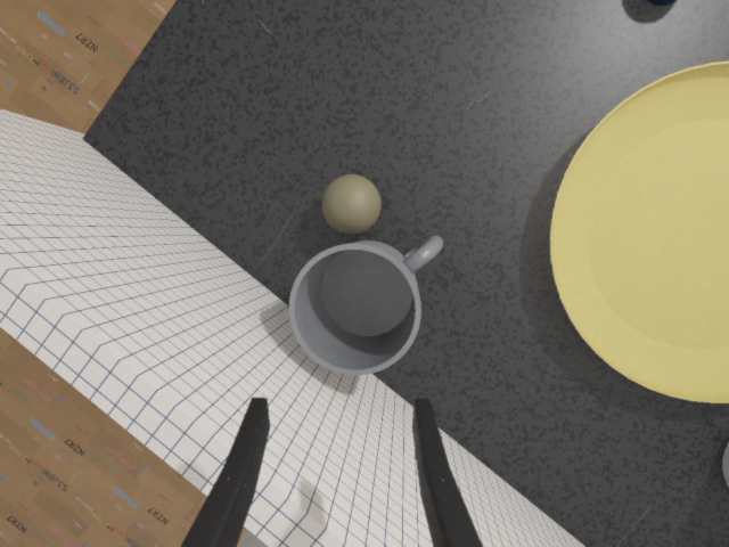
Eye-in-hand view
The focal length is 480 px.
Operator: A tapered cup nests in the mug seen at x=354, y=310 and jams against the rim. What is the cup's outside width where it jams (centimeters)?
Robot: 7 centimeters.
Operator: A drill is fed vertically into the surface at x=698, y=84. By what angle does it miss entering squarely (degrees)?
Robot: 33°.
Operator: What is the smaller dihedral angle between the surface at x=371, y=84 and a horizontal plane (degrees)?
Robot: 0°.
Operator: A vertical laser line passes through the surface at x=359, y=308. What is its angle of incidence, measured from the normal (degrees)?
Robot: 0°.
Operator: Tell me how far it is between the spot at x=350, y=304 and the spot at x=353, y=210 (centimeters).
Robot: 8 centimeters.
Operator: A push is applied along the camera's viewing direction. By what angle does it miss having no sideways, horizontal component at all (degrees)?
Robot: 7°.
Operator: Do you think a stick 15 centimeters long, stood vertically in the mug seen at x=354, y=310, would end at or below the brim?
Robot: No.
